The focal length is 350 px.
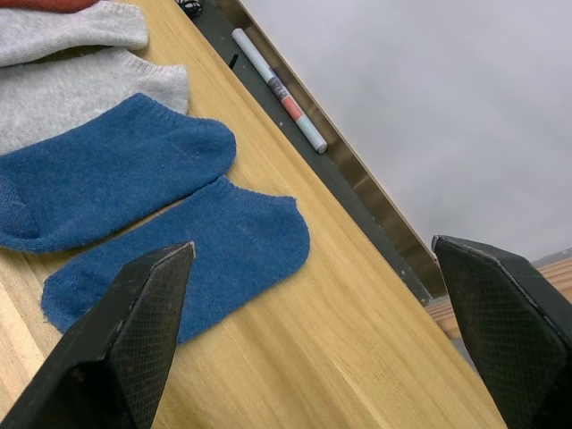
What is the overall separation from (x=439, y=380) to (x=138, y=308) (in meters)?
0.239

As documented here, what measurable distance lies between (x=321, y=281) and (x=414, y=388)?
9.2 cm

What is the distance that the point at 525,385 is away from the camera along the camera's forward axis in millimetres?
65

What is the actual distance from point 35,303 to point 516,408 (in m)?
0.201

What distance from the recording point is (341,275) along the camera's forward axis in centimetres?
24.7

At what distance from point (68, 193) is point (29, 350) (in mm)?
83

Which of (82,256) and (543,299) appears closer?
(543,299)

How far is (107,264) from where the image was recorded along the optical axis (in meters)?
0.184

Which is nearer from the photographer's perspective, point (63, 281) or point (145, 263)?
point (145, 263)

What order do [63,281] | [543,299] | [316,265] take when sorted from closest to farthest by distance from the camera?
1. [543,299]
2. [63,281]
3. [316,265]

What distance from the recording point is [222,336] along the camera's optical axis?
19.6cm

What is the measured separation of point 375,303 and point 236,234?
0.111 meters

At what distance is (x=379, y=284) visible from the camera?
258mm

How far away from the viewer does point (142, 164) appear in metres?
0.226

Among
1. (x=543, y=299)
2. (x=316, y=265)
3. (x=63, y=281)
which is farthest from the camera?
(x=316, y=265)

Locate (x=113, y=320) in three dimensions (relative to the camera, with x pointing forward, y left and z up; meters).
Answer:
(0.062, 0.031, -0.019)

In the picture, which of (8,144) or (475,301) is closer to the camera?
(475,301)

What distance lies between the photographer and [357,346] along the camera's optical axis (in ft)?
0.740

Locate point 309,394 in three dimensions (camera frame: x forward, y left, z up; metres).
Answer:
(0.200, -0.013, -0.105)

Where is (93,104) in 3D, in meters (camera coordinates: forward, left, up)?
(0.242, 0.136, 0.076)

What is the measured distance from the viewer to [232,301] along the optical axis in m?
0.207

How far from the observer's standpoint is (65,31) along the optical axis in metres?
0.259

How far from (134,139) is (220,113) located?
0.258 ft
